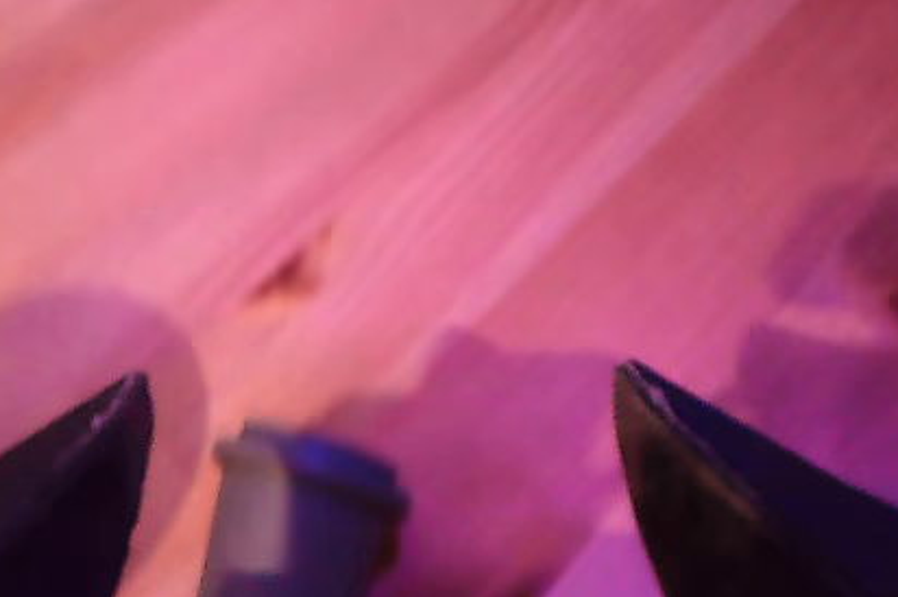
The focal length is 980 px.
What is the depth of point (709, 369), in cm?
19.4
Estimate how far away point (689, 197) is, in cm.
22.3
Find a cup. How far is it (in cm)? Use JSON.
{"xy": [310, 510], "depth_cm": 15.8}
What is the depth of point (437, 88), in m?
0.265
